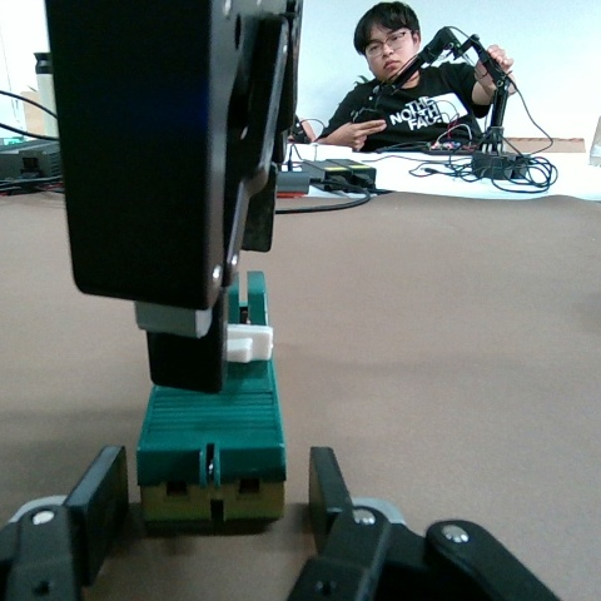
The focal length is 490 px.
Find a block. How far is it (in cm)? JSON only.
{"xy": [213, 438], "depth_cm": 14.3}
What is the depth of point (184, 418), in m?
0.152
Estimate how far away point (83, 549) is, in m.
0.118
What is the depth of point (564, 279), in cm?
35.7
